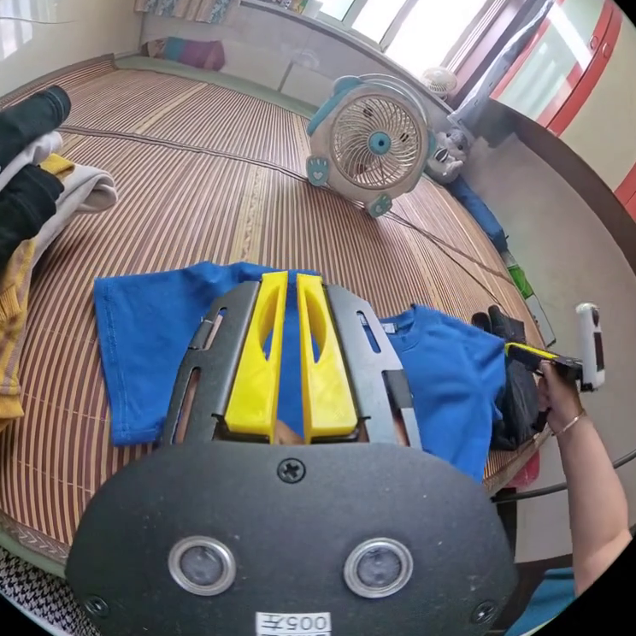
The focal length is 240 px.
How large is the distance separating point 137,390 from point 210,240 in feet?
0.791

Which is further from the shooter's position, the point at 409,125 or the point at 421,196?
the point at 421,196

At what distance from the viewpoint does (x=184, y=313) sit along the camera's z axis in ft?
0.854

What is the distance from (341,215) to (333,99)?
29.1 centimetres

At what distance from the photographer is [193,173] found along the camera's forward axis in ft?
1.257

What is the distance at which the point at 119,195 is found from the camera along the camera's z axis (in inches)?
11.08

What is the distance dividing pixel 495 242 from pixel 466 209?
30.0 centimetres

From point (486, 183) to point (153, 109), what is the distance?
2046 mm

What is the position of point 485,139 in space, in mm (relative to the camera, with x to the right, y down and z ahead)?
(1252, -1210, 1184)

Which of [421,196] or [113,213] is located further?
[421,196]

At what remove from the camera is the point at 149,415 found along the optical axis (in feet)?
0.636

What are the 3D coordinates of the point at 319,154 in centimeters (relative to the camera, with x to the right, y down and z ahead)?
(1.0, -39.4, 49.8)

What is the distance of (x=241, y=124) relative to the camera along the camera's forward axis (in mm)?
592

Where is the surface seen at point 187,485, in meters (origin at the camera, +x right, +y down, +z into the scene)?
(-0.029, 0.040, 0.043)

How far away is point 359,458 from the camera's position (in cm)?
5.4

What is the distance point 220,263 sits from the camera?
32.6 cm

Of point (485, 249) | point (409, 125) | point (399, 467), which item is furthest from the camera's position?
point (485, 249)

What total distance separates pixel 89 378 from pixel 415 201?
1127mm

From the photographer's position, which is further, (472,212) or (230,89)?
(472,212)

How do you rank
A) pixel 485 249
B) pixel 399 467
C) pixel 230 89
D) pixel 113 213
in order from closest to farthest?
pixel 399 467, pixel 113 213, pixel 230 89, pixel 485 249

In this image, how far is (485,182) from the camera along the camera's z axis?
1.376 metres

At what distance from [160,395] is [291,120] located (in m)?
1.110

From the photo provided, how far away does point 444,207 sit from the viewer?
110.2cm
